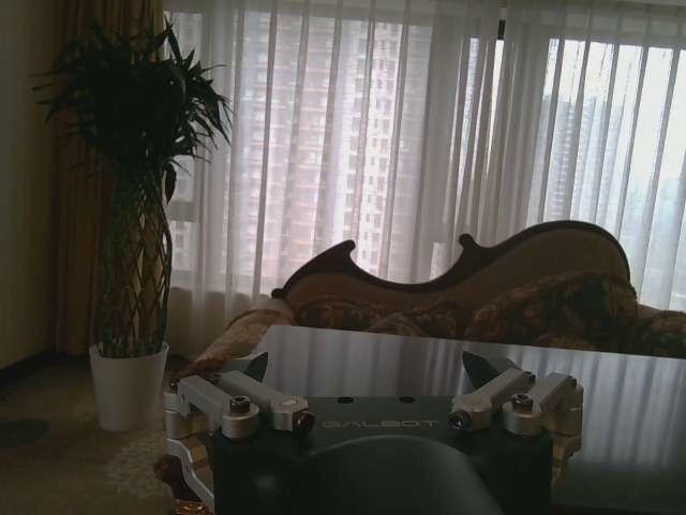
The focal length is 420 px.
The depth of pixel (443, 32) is 2.43 m.
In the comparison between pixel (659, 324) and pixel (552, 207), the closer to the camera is pixel (659, 324).
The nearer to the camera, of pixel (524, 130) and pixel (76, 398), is pixel (76, 398).
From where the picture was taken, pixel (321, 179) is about 2.51 m away.
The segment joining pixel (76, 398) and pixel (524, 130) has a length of 2.85 m.
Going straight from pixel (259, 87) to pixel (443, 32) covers 1.11 m.
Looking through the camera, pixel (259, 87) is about 2.45 m away.
